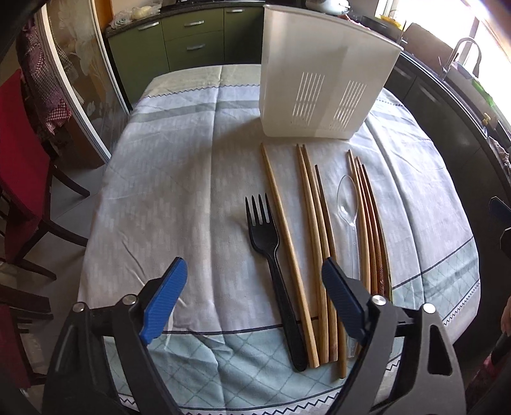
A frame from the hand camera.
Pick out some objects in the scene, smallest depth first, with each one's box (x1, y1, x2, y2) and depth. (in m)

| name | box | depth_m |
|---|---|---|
| wooden chopstick | [315, 165, 347, 378] | 0.129 |
| wooden chopstick | [297, 145, 329, 364] | 0.134 |
| wooden chopstick | [261, 143, 319, 368] | 0.139 |
| wooden chopstick | [302, 145, 338, 361] | 0.147 |
| white plastic basket | [259, 5, 402, 139] | 0.150 |
| wooden chopstick | [355, 157, 378, 295] | 0.155 |
| wooden chopstick | [362, 165, 392, 301] | 0.155 |
| wooden chopstick | [362, 164, 385, 296] | 0.161 |
| wooden chopstick | [347, 150, 371, 292] | 0.165 |
| black plastic fork | [245, 194, 308, 372] | 0.176 |
| clear plastic spoon | [337, 175, 359, 358] | 0.200 |
| green kitchen cabinet | [165, 31, 224, 71] | 1.125 |

